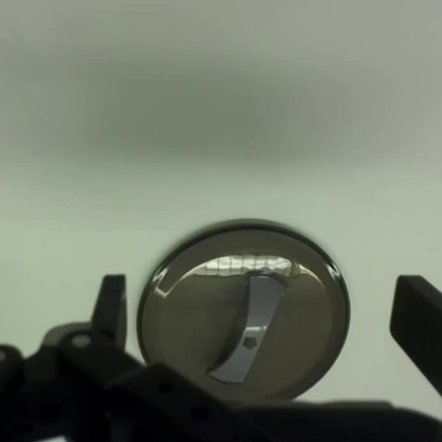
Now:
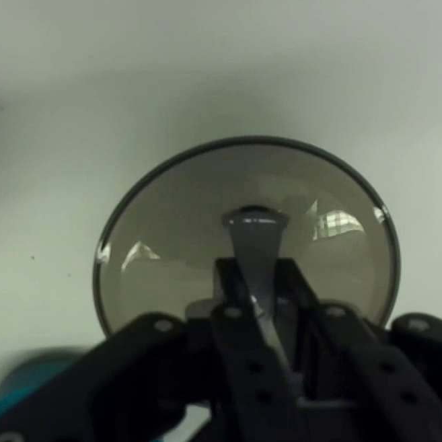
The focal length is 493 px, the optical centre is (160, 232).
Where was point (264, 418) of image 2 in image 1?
on the gripper
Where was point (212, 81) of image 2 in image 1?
[142, 269]
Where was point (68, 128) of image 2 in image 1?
[10, 292]
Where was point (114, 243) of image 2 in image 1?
hidden
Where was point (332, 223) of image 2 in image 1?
hidden
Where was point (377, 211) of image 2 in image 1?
moved
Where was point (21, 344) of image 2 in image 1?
out of view
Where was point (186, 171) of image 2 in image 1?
hidden
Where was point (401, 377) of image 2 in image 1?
on the gripper
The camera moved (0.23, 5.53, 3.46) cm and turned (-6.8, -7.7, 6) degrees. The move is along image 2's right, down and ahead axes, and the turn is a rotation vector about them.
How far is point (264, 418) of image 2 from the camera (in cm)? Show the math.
Same point in image 1: it moves with the camera, so can't triangulate
Estimated depth ≈ 8.3 cm
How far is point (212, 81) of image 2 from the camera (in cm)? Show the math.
Same point in image 1: (142, 269)
Lens distortion: small
Without the rotation = (142, 269) rotated by (6.8, 7.7, -6) degrees = (209, 209)
Shift in y = 209 - 81 = 128 px
Pixels from centre = 209 - 232 = -23 px
Depth = (focal length * move down - pixels from centre * move ahead) / shift = (493 * 5.53 - (-23) * 3.46) / 128 = (2726.29 - (-79.58)) / 128 = 2805.87 / 128 = 21.9 cm
